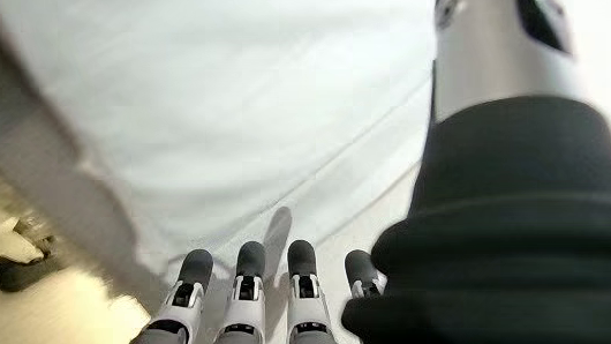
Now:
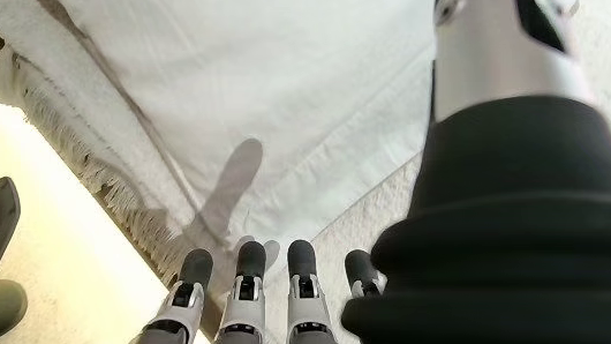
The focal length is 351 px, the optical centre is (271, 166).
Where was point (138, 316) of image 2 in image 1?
hidden
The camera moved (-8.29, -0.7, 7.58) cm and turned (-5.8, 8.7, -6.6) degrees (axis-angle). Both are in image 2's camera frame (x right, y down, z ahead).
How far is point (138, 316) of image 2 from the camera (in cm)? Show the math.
In image 1: hidden, so can't triangulate
Depth by eye ≈ 38.0 cm
